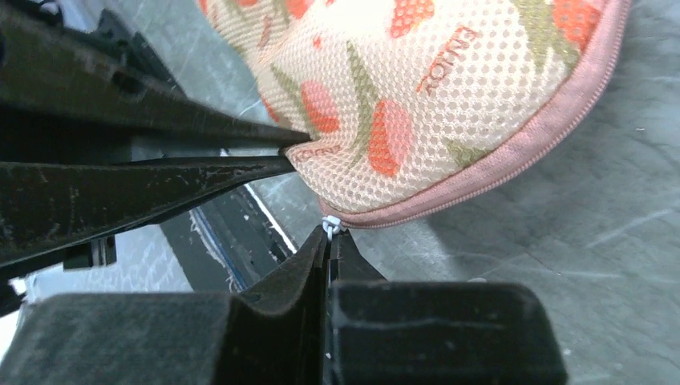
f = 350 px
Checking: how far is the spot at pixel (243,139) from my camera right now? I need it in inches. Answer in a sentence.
The distance between the lens and the spot at pixel (243,139) is 5.2 in.
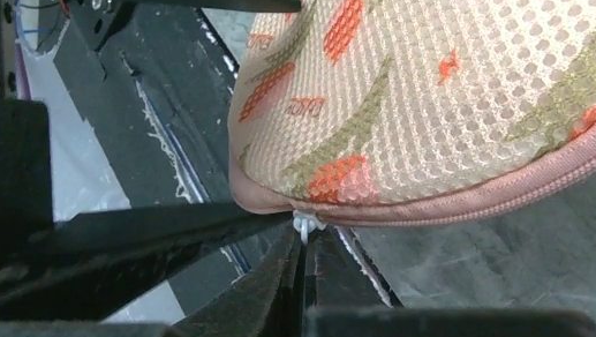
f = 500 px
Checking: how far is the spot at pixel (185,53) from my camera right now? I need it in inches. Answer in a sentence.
The distance between the lens and the spot at pixel (185,53) is 11.6 in.
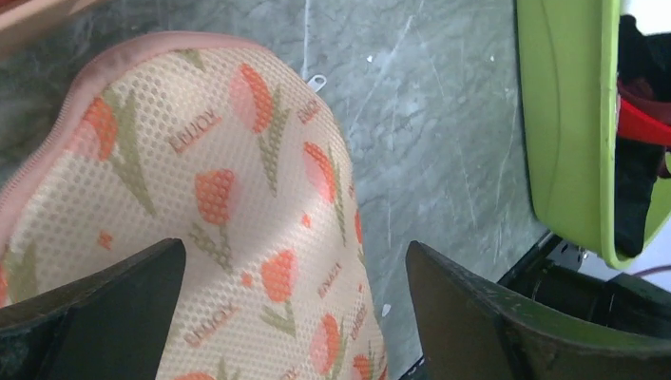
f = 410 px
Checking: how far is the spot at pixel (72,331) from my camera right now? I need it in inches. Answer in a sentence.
The distance between the lens and the spot at pixel (72,331) is 3.0 in.
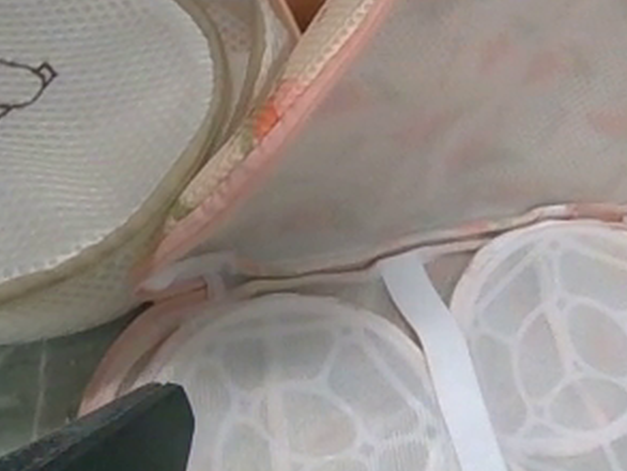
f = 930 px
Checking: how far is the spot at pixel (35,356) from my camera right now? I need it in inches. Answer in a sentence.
The distance between the lens and the spot at pixel (35,356) is 14.8 in.
